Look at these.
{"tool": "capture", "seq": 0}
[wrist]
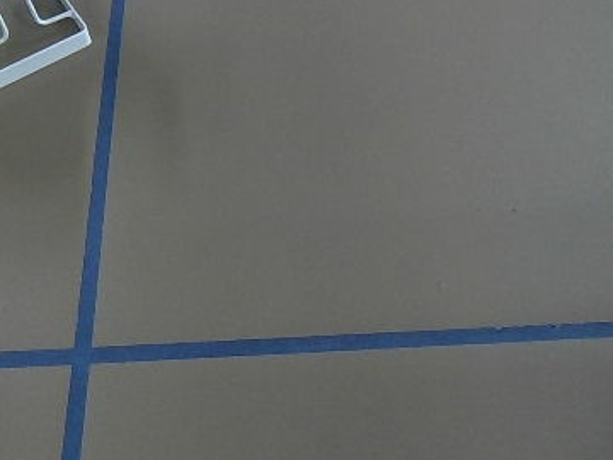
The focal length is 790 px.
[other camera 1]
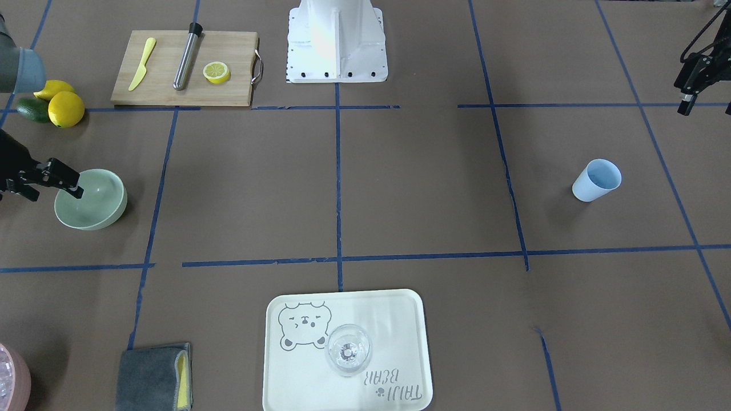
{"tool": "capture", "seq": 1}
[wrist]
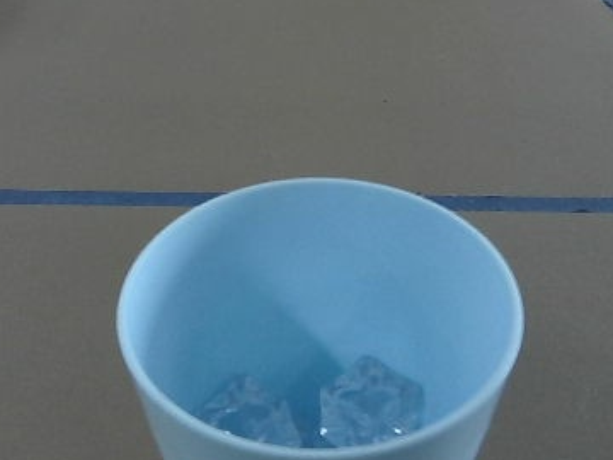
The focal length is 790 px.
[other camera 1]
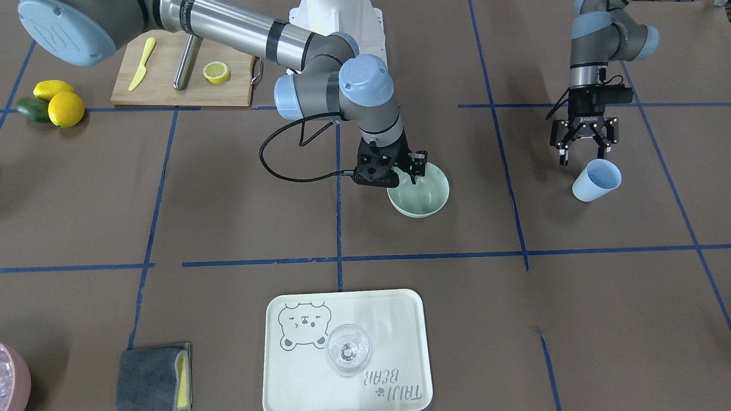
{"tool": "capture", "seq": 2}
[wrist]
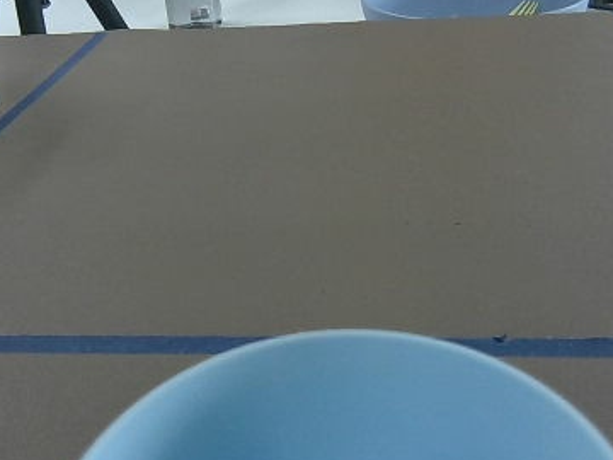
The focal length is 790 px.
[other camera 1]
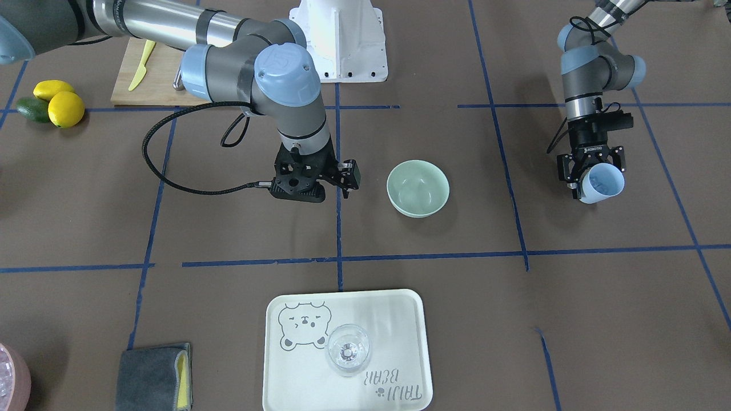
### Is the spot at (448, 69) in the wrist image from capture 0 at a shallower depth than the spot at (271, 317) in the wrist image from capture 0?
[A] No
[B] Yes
[A]

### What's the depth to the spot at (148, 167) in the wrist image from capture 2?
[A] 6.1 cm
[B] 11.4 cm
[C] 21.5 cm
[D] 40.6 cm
[D]

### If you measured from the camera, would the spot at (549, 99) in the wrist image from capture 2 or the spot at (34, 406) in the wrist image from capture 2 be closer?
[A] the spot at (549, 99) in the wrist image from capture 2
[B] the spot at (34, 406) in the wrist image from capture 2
[B]

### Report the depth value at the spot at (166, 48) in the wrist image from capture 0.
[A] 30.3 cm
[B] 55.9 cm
[B]

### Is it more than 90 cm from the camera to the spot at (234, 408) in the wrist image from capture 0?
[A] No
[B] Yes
[A]

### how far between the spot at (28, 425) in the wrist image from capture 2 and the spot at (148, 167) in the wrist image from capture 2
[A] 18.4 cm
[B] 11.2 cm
[A]

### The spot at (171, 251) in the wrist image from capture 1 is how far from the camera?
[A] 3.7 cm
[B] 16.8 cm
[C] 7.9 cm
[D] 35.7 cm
[B]

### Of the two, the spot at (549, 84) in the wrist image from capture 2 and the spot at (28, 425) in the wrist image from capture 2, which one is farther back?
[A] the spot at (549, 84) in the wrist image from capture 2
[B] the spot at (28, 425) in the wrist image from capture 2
[A]

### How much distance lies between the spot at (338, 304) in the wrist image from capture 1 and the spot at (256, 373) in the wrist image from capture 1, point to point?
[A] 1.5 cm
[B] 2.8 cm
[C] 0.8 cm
[B]

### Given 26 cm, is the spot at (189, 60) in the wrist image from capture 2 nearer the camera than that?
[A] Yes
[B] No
[B]

